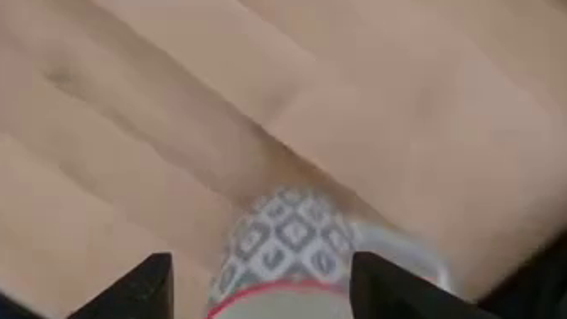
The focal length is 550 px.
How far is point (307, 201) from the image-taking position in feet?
0.938

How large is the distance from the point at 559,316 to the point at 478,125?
11.8 cm

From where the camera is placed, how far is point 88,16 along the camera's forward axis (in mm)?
265

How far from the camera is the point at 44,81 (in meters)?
0.278

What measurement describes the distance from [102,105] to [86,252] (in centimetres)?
9.5

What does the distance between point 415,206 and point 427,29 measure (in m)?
0.096

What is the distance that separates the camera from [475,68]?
27.8cm

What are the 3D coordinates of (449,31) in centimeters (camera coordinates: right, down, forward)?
(7.8, -6.1, 27.1)

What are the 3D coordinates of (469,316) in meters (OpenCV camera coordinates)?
(0.026, 0.022, 0.079)

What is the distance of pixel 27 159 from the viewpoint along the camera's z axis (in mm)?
294

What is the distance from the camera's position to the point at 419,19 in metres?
0.269

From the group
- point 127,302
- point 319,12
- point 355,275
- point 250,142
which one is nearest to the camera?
point 127,302

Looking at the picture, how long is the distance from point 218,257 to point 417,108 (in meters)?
0.139

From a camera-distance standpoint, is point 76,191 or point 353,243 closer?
point 353,243

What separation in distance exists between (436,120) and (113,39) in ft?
0.555

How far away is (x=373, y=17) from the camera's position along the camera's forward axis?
0.879 feet

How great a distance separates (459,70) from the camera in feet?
0.914

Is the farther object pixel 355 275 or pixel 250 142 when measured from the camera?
pixel 250 142

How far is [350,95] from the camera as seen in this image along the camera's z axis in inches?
11.13

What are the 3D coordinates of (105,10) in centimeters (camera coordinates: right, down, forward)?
(-8.9, -7.4, 26.5)

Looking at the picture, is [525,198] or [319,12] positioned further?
[525,198]

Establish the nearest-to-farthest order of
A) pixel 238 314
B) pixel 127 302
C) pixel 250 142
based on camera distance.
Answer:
1. pixel 127 302
2. pixel 238 314
3. pixel 250 142

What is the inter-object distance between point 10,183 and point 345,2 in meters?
0.210
